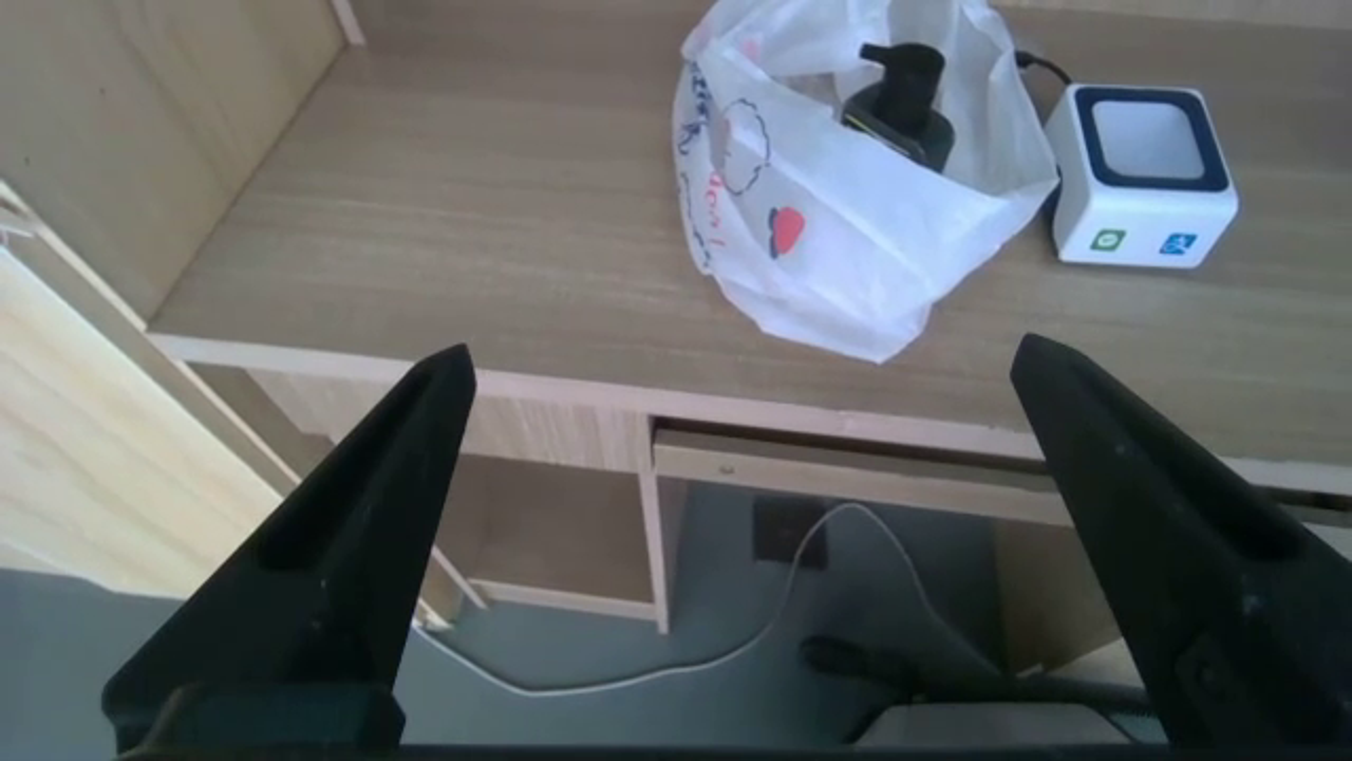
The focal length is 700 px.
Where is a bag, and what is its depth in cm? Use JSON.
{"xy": [846, 212], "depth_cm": 34.8}
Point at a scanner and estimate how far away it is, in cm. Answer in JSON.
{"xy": [1146, 176], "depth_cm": 42.8}
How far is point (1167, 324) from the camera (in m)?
0.441
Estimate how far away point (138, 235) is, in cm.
41.3
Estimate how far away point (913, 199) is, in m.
0.329
